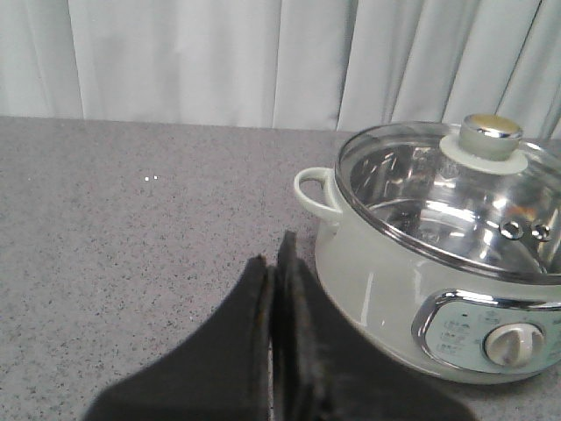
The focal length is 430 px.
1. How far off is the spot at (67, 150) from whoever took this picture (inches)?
25.1 inches
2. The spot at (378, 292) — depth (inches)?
13.0 inches
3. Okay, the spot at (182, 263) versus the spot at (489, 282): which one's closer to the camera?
the spot at (489, 282)
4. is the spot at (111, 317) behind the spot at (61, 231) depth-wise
no
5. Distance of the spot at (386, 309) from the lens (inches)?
13.0 inches
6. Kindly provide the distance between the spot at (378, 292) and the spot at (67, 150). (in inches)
20.2 inches
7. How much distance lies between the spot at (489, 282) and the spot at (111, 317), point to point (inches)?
12.5 inches
